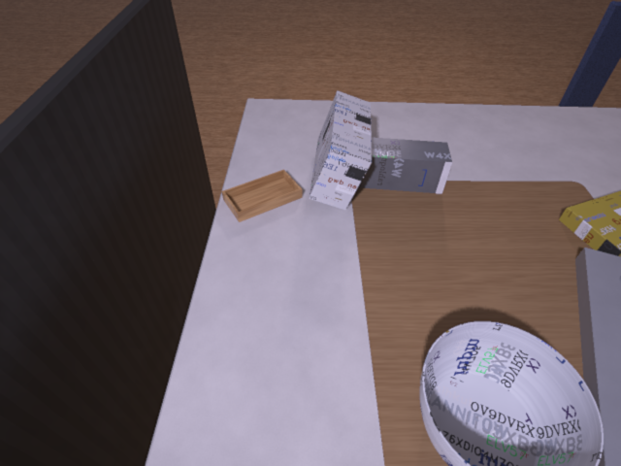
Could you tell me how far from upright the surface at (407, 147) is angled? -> approx. 90°
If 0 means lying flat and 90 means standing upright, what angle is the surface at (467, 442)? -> approx. 0°
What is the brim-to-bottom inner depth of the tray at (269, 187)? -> approx. 1.1 cm
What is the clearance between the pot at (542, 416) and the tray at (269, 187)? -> approx. 24.2 cm
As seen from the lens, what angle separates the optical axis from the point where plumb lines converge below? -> approx. 44°
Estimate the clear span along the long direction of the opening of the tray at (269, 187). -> approx. 7.8 cm
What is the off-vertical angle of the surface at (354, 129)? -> approx. 73°
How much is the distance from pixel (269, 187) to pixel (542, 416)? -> approx. 35.1 cm
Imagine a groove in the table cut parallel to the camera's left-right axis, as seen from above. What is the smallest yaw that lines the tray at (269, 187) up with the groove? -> approx. 32°
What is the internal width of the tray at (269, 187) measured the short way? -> approx. 4.0 cm
